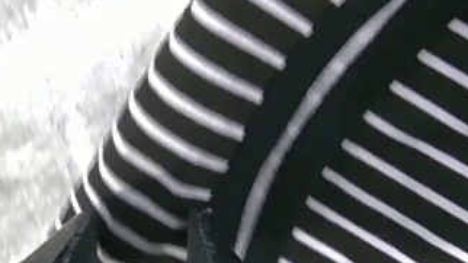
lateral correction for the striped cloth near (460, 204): right
